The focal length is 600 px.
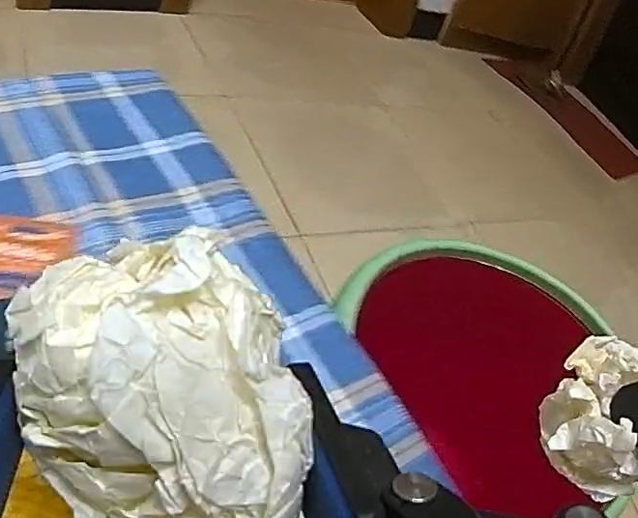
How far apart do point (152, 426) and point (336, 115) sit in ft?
5.231

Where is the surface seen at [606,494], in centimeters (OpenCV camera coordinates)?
(12.0, 9.2, 20.5)

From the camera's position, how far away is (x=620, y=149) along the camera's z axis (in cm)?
233.9

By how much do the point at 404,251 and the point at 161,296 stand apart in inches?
13.39

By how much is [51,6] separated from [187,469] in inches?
71.60

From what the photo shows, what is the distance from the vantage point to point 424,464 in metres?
0.276

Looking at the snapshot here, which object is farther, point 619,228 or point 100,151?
point 619,228

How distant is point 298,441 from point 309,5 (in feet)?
7.455

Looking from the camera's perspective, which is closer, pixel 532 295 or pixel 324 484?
pixel 324 484

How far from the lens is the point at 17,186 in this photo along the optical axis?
0.991ft

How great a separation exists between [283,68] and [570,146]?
1.163m

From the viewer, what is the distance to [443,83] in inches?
80.52

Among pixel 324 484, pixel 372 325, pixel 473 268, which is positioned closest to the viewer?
pixel 324 484

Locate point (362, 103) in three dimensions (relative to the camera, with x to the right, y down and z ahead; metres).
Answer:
(0.139, -0.451, 1.722)

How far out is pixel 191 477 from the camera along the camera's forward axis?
82 millimetres

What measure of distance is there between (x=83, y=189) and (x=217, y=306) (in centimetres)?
25.5

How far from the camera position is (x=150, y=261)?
0.319 ft

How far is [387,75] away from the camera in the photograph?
1923 mm

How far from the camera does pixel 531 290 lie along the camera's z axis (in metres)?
0.457

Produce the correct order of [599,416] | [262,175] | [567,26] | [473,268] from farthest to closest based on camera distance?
[567,26] → [262,175] → [473,268] → [599,416]

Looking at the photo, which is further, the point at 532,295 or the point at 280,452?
the point at 532,295

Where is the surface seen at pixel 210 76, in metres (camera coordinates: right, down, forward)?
(-0.283, -0.493, 1.538)

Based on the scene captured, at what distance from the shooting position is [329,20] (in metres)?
2.096
